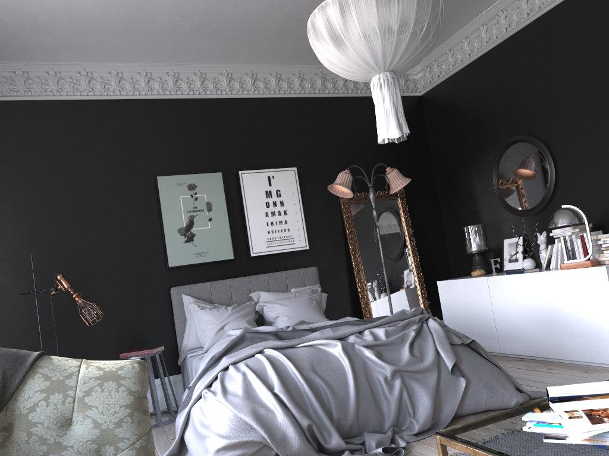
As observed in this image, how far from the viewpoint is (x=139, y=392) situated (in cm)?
195

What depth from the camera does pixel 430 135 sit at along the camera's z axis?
7510mm

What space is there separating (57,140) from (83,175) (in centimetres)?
46

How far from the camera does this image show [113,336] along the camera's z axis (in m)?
5.70

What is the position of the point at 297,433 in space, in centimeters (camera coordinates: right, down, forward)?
(-4, 118, 320)

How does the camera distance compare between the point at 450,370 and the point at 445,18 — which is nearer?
the point at 450,370

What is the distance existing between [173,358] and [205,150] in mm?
2457

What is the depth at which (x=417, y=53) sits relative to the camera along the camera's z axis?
291 cm

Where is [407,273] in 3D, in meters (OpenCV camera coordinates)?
(1.36, 0.46, 6.99)

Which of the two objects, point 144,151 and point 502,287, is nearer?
point 502,287

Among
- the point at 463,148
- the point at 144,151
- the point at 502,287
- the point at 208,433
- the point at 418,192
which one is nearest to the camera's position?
the point at 208,433

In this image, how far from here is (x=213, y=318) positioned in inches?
214

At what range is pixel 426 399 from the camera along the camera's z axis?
3636 millimetres

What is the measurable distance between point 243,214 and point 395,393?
11.0 feet

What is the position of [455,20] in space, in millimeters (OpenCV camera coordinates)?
(1786, -2578, 6223)

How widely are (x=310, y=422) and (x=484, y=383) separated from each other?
4.59 ft

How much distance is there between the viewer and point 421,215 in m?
7.34

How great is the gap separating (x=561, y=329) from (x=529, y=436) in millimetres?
3728

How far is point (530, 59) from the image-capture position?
5.74m

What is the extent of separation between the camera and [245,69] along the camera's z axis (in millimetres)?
6556

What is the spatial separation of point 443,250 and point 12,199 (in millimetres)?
5374

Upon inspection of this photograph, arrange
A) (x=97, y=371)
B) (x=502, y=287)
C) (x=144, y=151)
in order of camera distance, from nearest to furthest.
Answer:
(x=97, y=371), (x=502, y=287), (x=144, y=151)
